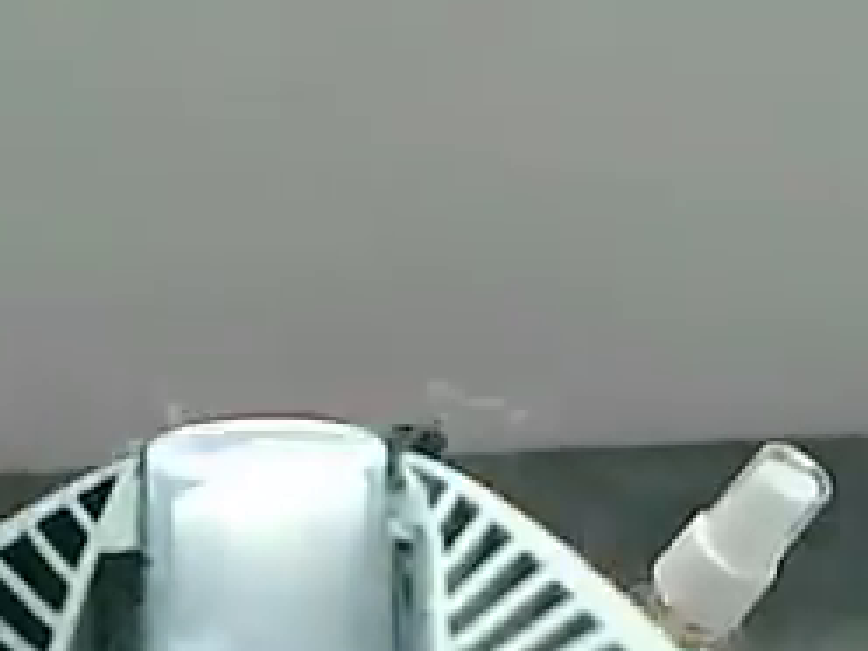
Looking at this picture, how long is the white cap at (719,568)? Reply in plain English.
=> Judging from the image, the white cap at (719,568) is about 0.046 m long.
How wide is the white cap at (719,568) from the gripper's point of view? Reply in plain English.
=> The real width of the white cap at (719,568) is roughly 0.019 m.
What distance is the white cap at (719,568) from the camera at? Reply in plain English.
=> From the lens, the white cap at (719,568) is about 0.354 m away.
